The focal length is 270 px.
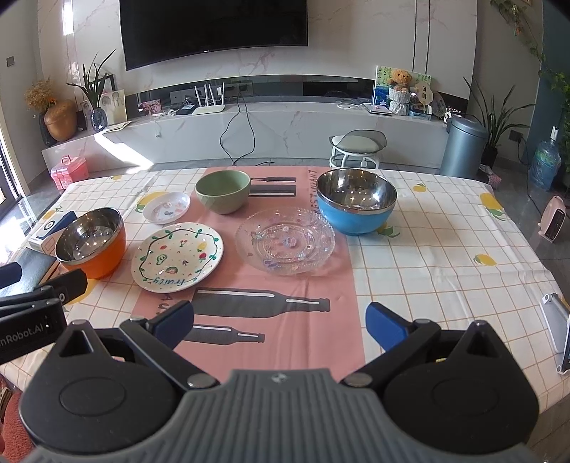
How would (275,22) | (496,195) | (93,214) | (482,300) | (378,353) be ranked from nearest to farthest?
(378,353) → (482,300) → (93,214) → (275,22) → (496,195)

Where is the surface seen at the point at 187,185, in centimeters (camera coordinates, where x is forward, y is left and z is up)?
(54.5, 20.1, 11.9)

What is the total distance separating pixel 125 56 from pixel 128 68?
9.3cm

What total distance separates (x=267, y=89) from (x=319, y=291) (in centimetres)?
156.6

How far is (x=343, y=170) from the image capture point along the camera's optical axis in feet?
1.40

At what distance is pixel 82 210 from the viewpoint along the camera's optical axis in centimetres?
50.0

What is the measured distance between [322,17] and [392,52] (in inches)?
18.82

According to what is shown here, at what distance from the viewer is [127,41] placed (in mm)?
1145

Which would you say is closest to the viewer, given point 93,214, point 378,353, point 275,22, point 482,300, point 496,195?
point 378,353

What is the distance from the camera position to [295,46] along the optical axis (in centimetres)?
129.5

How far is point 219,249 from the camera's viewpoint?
376mm

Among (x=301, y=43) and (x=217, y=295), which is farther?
(x=301, y=43)

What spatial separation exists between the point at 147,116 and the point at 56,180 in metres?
0.86

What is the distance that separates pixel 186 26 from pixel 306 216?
5.028ft

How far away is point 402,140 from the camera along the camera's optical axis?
1.40m

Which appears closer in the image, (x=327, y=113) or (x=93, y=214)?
(x=93, y=214)

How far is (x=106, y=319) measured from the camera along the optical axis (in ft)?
0.97

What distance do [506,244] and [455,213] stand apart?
0.422 ft

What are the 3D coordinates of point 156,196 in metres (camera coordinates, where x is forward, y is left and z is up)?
(0.518, 0.262, 0.094)

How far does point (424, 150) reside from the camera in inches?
55.56

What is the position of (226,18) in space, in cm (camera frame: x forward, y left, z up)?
(111.1, 31.2, 126.7)

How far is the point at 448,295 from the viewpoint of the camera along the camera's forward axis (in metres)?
0.31
